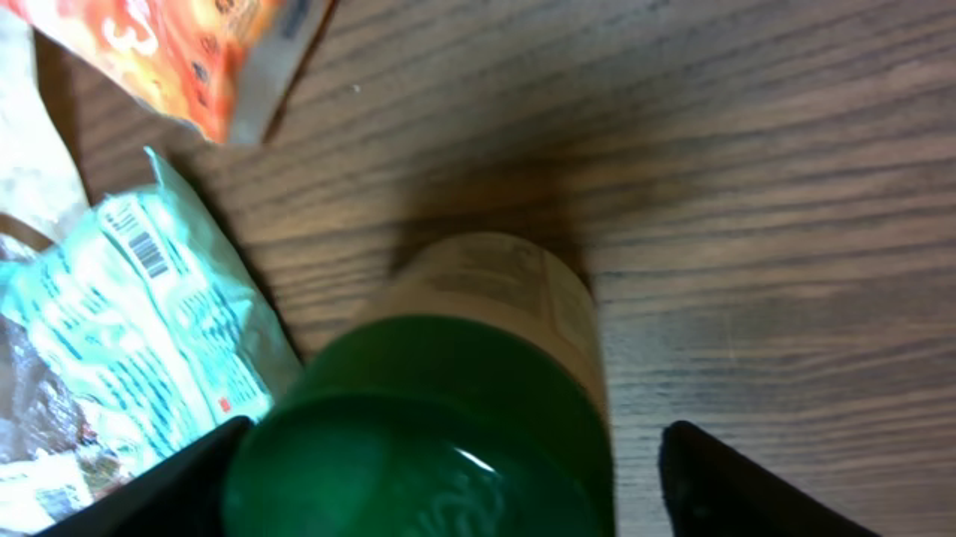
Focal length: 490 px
> Under the convention that brightness falls off with distance from the lens in a depth image, which object shows up more dimly, the teal packet seen at (138, 313) or the green-lidded jar seen at (433, 437)?
The teal packet.
> Which gripper side, left or right, should face the teal packet seen at (138, 313) for a sideways push, as the camera sees it?
Left.
